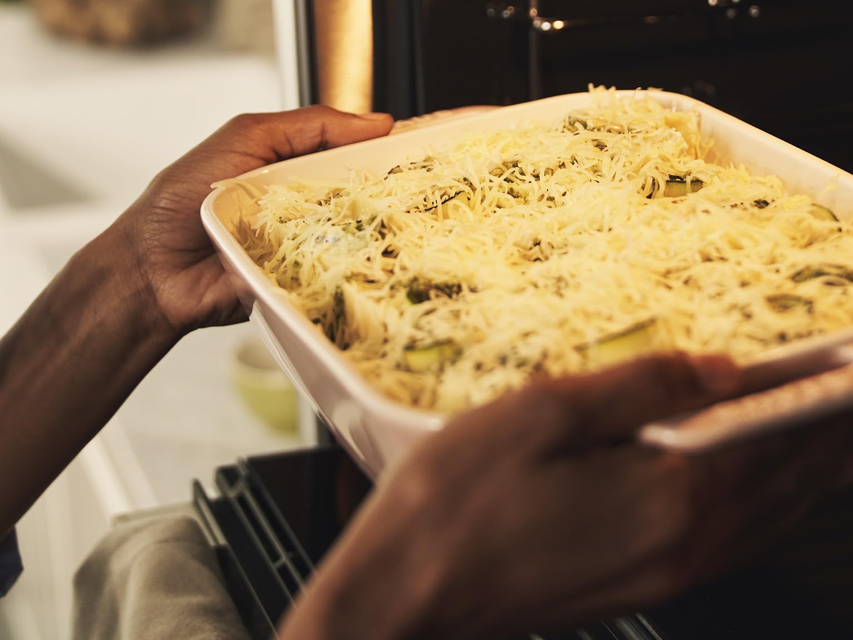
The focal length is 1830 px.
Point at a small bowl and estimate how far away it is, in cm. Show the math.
Pixel: (264, 387)
Edge pixels: (238, 344), (293, 432)
Apparent size = sqrt((293 - 238)**2 + (432 - 344)**2) = 104 px
Actual size ~ 9.1 cm
Depth = focal length * actual size / apparent size = 1830 * 9.1 / 104 = 160.1 cm
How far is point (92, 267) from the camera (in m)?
1.034
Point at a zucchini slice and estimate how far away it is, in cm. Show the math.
Pixel: (621, 344)
Edge pixels: (585, 355), (654, 332)
Apparent size = sqrt((654 - 585)**2 + (355 - 332)**2) = 73 px
Actual size ~ 3.0 cm
Depth = focal length * actual size / apparent size = 1830 * 3.0 / 73 = 75.2 cm
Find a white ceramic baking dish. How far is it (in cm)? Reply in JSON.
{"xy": [730, 419], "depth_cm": 69.9}
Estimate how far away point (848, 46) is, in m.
1.156
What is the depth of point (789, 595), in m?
0.876
